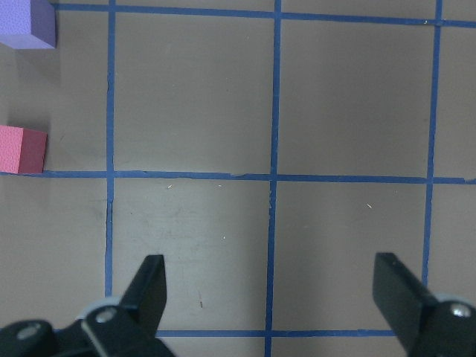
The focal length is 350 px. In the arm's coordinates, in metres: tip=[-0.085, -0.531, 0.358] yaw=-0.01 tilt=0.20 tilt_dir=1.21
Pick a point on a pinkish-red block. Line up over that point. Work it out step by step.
Pinkish-red block: at (22, 145)
Where the gripper would land: (241, 198)
Error right in the picture ≈ -0.283 m
Error up in the picture ≈ 0.078 m
Picture right, in the arm's axes = (cos(yaw), sin(yaw)) = (cos(-0.01), sin(-0.01)) = (1.000, -0.010)
Picture up, in the arm's axes = (-sin(yaw), cos(yaw)) = (0.010, 1.000)
Move = error right × picture right + error up × picture up = -0.283 × (1.000, -0.010) + 0.078 × (0.010, 1.000) = (-0.282, 0.081) m
New position = tip + move = (-0.085, -0.531) + (-0.282, 0.081) = (-0.367, -0.450) m
Length of the move = √((-0.282)² + 0.081²) = 0.293 m
Lined up to begin with (within 0.02 m)? 0.293 ≥ 0.02, so no
